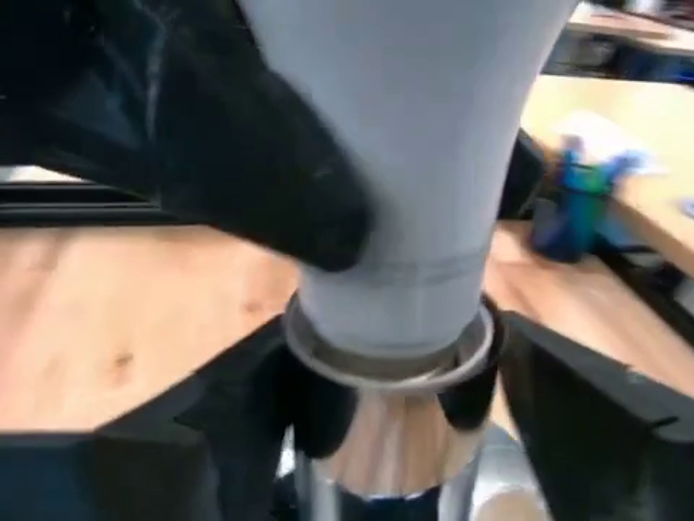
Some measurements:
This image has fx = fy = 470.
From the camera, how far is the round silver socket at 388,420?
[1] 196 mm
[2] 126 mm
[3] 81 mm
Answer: [3]
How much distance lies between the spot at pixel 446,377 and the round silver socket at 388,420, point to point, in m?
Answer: 0.013 m
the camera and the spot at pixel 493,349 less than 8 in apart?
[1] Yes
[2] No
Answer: [1]
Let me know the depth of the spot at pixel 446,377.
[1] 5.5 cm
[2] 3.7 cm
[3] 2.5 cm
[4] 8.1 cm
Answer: [4]
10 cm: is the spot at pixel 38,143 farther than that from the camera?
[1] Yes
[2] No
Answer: [2]
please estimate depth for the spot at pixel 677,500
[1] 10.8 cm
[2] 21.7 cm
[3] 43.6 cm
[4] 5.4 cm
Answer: [4]
